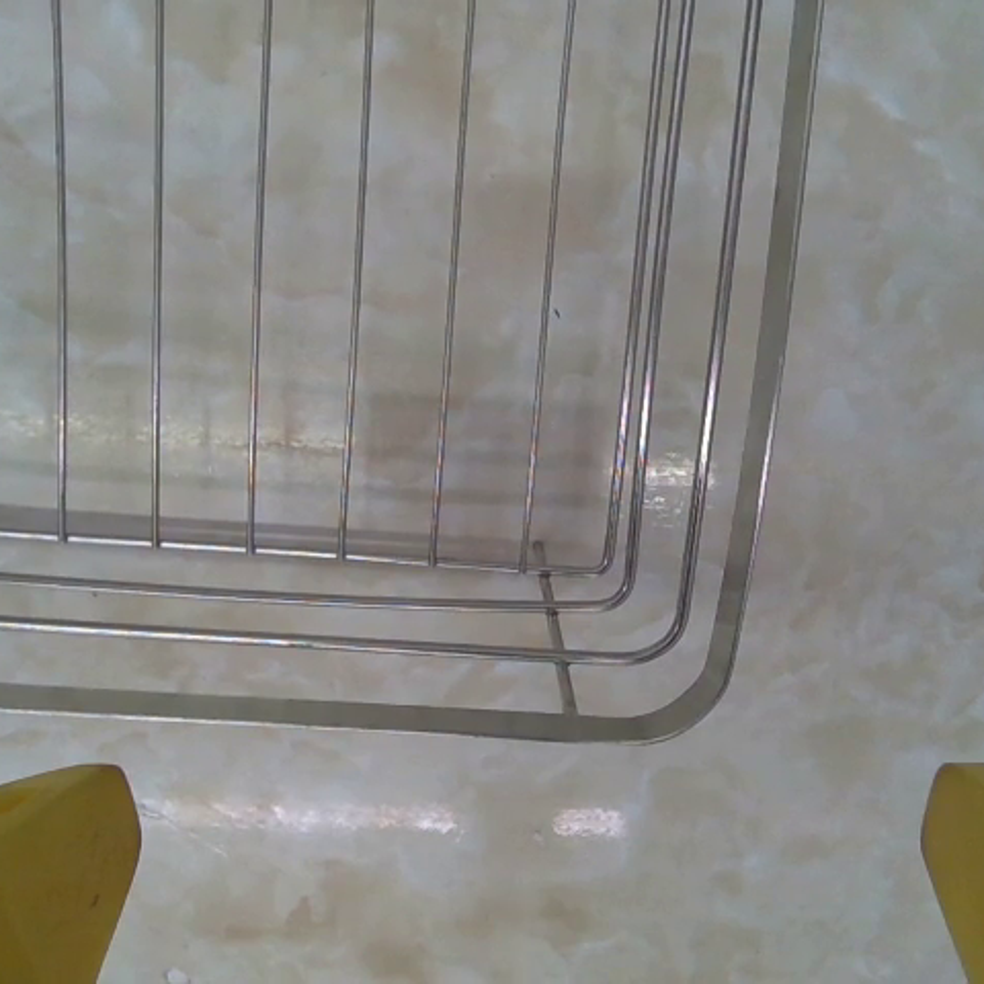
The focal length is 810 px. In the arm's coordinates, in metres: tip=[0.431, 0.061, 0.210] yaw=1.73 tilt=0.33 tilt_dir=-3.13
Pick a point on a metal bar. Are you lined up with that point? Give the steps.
Metal bar: pixel (534, 460)
Going straight down, the gripper lands at: (498, 529)
Error right in the picture ≈ 0.012 m
Error up in the picture ≈ 0.024 m
Picture right, in the arm's axes = (cos(yaw), sin(yaw)) = (cos(1.73), sin(1.73)) = (-0.159, 0.987)
Picture up, in the arm's axes = (-sin(yaw), cos(yaw)) = (-0.987, -0.159)
Move = error right · picture right + error up · picture up = 0.012 · (-0.159, 0.987) + 0.024 · (-0.987, -0.159) = (-0.026, 0.008) m
Goal = tip + move = (0.431, 0.061) + (-0.026, 0.008) = (0.405, 0.069) m
Distance to move = √((-0.026)² + 0.008²) = 0.027 m
Lined up (within 0.02 m)? 0.027 ≥ 0.02, so no
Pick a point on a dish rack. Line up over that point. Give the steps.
Dish rack: pixel (179, 480)
Going straight down, the gripper lands at: (498, 529)
Error right in the picture ≈ -0.112 m
Error up in the picture ≈ 0.018 m
Picture right, in the arm's axes = (cos(yaw), sin(yaw)) = (cos(1.73), sin(1.73)) = (-0.159, 0.987)
Picture up, in the arm's axes = (-sin(yaw), cos(yaw)) = (-0.987, -0.159)
Move = error right · picture right + error up · picture up = -0.112 · (-0.159, 0.987) + 0.018 · (-0.987, -0.159) = (0.000, -0.113) m
Goal = tip + move = (0.431, 0.061) + (0.000, -0.113) = (0.431, -0.052) m
Distance to move = √(0.000² + (-0.113)²) = 0.113 m
Lined up before moving (within 0.02 m)? 0.113 ≥ 0.02, so no
